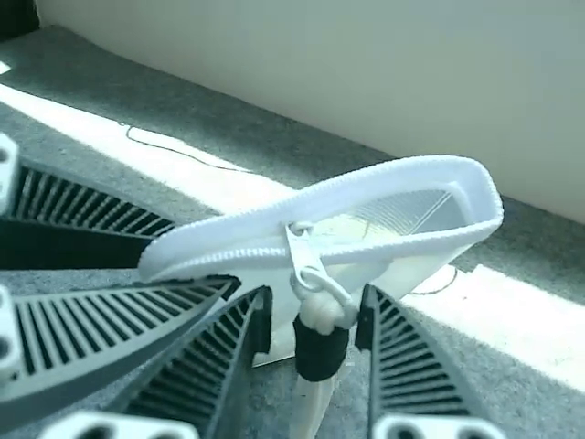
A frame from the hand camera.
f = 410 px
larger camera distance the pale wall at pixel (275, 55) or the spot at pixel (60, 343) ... The pale wall at pixel (275, 55).
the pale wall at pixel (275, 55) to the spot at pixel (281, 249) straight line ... 446 mm.
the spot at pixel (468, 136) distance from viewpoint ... 469 mm.
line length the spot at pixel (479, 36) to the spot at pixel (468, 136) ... 109 mm.
